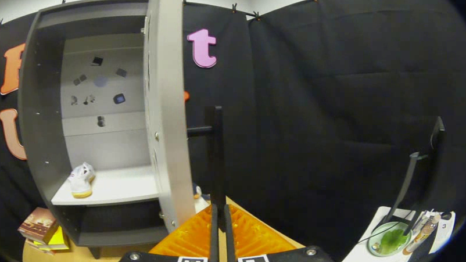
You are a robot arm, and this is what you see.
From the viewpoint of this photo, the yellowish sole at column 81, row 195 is 35.8 cm away.
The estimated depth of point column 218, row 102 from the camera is 109.1 cm.
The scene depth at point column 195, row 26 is 94.4 cm.
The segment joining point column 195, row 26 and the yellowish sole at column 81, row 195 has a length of 109.1 cm.
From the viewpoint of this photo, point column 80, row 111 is 53.4 cm away.
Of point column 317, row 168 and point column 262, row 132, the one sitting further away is point column 262, row 132.
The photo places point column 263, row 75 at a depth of 117.4 cm.
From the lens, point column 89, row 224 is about 45.0 cm away.
